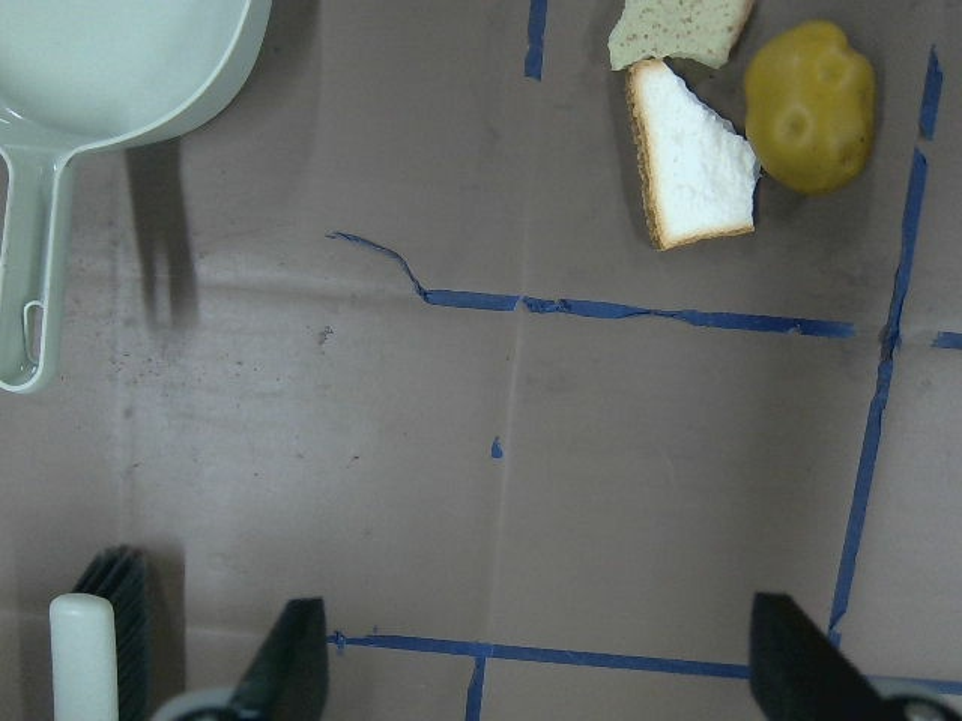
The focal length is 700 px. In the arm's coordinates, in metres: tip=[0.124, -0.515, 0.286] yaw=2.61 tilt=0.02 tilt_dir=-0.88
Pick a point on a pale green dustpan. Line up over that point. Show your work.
Pale green dustpan: at (98, 74)
Spot straight below the gripper: (512, 402)
Offset right in the picture: about -0.247 m
Offset up in the picture: about 0.207 m
Picture right, in the arm's axes = (cos(yaw), sin(yaw)) = (cos(2.61), sin(2.61)) = (-0.862, 0.507)
Picture up, in the arm's axes = (-sin(yaw), cos(yaw)) = (-0.507, -0.862)
Move = offset right * picture right + offset up * picture up = -0.247 * (-0.862, 0.507) + 0.207 * (-0.507, -0.862) = (0.108, -0.304) m
Target = tip + move = (0.124, -0.515) + (0.108, -0.304) = (0.232, -0.819) m
Distance to move = sqrt(0.108^2 + (-0.304)^2) = 0.323 m
Lined up before moving (within 0.02 m)? 0.323 >= 0.02, so no
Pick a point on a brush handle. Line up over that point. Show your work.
Brush handle: at (81, 619)
Spot straight below the gripper: (512, 402)
Offset right in the picture: about -0.262 m
Offset up in the picture: about -0.120 m
Picture right, in the arm's axes = (cos(yaw), sin(yaw)) = (cos(2.61), sin(2.61)) = (-0.862, 0.507)
Picture up, in the arm's axes = (-sin(yaw), cos(yaw)) = (-0.507, -0.862)
Move = offset right * picture right + offset up * picture up = -0.262 * (-0.862, 0.507) + (-0.120) * (-0.507, -0.862) = (0.287, -0.029) m
Target = tip + move = (0.124, -0.515) + (0.287, -0.029) = (0.411, -0.544) m
Distance to move = sqrt(0.287^2 + (-0.029)^2) = 0.288 m
Lined up before moving (within 0.02 m)? 0.288 >= 0.02, so no
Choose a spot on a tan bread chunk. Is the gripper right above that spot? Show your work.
Tan bread chunk: at (699, 30)
Spot straight below the gripper: (512, 402)
Offset right in the picture: about 0.111 m
Offset up in the picture: about 0.218 m
Picture right, in the arm's axes = (cos(yaw), sin(yaw)) = (cos(2.61), sin(2.61)) = (-0.862, 0.507)
Picture up, in the arm's axes = (-sin(yaw), cos(yaw)) = (-0.507, -0.862)
Move = offset right * picture right + offset up * picture up = 0.111 * (-0.862, 0.507) + 0.218 * (-0.507, -0.862) = (-0.206, -0.132) m
Target = tip + move = (0.124, -0.515) + (-0.206, -0.132) = (-0.082, -0.647) m
Distance to move = sqrt((-0.206)^2 + (-0.132)^2) = 0.245 m
Lined up (within 0.02 m)? 0.245 >= 0.02, so no
